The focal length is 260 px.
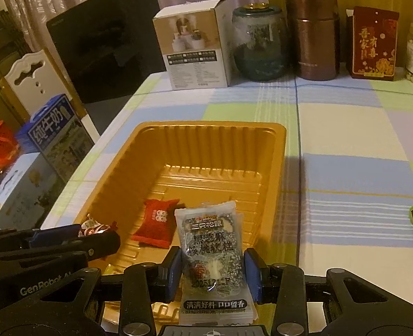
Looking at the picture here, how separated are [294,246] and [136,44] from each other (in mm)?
733

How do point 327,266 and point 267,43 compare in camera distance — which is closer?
point 327,266

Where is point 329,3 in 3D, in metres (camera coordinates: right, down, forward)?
(0.236, -0.331, 0.400)

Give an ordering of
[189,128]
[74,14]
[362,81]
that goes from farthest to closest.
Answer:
[74,14], [362,81], [189,128]

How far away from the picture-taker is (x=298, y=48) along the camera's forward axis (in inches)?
19.38

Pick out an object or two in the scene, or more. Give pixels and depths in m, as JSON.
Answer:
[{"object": "bench", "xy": [371, 144], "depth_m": 0.343}, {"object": "grey sesame-walnut cake packet", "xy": [210, 243], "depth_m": 0.141}]

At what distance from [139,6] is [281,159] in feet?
2.49

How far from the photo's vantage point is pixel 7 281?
0.09m

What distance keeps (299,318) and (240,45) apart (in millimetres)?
548

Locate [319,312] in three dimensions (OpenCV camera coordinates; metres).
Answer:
(0.096, 0.122, 0.183)

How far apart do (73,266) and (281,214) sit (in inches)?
9.33

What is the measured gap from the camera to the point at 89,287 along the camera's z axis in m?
0.07

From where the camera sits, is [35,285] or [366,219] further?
[366,219]

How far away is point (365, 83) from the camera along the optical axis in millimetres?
472

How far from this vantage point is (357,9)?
14.92 inches

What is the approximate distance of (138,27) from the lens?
2.408 feet

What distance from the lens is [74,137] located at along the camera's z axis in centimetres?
86.9

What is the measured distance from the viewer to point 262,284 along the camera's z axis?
8.9cm
